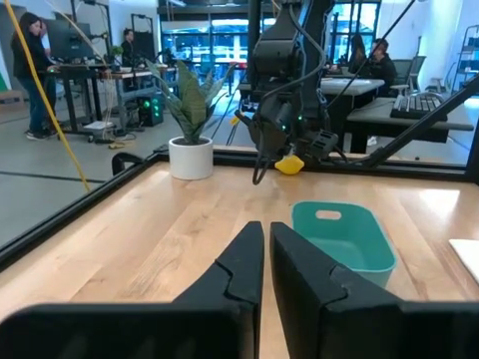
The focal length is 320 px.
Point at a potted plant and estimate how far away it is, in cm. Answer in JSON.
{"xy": [191, 108], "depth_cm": 64.2}
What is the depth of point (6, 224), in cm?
214.8
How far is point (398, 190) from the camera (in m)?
0.632
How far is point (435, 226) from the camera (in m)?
0.500
